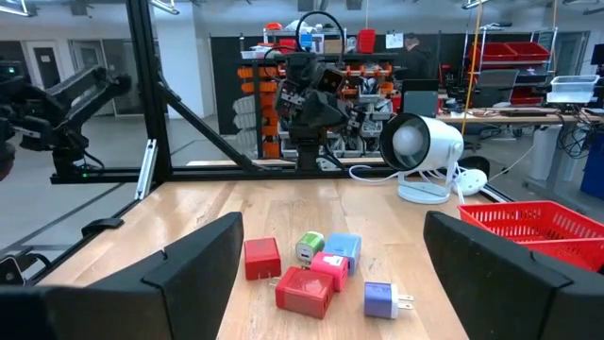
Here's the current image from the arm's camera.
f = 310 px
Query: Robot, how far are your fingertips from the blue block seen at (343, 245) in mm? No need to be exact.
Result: 311
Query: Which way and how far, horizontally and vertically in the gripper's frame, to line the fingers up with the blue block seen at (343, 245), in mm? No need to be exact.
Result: 41 to the right, 180 down
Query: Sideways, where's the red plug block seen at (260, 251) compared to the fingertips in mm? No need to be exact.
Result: 67 to the left
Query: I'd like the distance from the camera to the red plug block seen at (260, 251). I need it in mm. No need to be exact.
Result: 397
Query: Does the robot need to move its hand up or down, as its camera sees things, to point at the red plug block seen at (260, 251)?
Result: down
